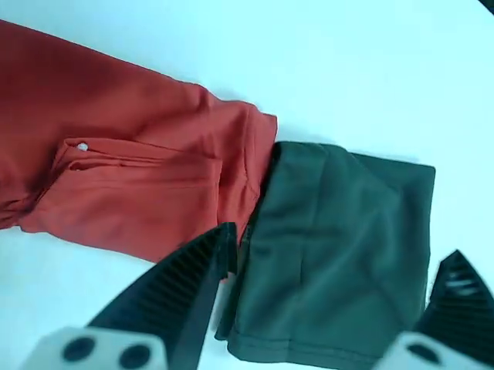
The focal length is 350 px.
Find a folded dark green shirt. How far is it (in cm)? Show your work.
Location: (347, 193)
Edges: (243, 243), (426, 283)
Size in pixels = sqrt((426 - 243)**2 + (283 - 243)**2) = 187 px
True size ~ 15.3 cm
Depth = focal length * true size / size in pixels = 350 * 15.3 / 187 = 28.6 cm
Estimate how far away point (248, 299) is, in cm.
24.4
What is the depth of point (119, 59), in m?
0.237
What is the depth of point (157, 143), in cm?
24.0
